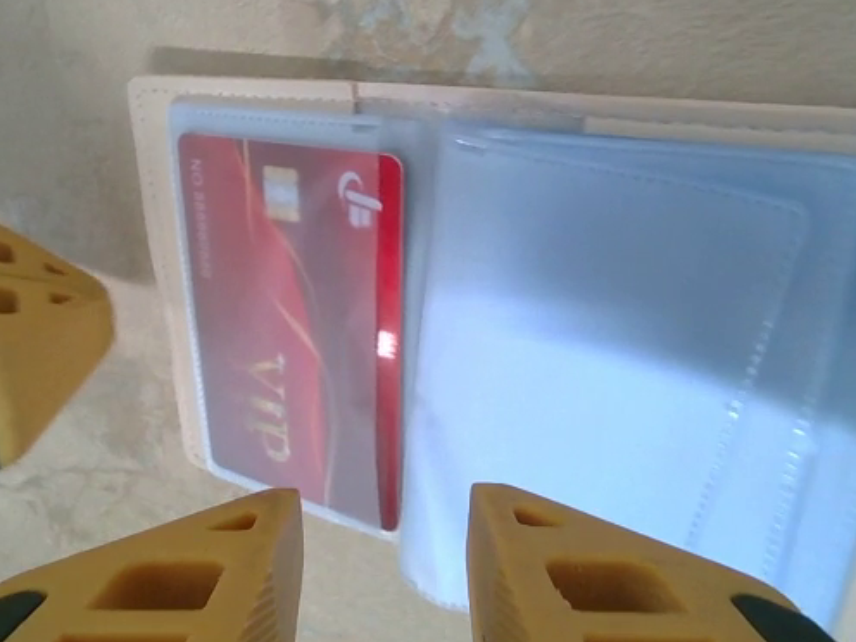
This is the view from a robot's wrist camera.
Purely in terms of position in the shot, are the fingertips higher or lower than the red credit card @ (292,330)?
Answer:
lower
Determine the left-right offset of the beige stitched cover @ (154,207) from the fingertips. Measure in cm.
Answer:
left 6.0 cm
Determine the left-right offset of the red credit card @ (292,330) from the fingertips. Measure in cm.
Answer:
left 2.1 cm
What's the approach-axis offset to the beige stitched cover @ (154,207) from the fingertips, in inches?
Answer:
3.6 in
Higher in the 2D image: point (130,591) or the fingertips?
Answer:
the fingertips
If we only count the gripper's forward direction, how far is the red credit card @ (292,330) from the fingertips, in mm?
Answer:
60 mm
